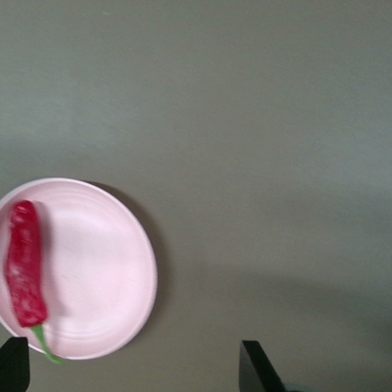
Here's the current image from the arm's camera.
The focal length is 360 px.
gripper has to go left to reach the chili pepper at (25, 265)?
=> Yes.
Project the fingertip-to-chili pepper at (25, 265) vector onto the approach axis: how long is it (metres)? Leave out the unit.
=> 0.209
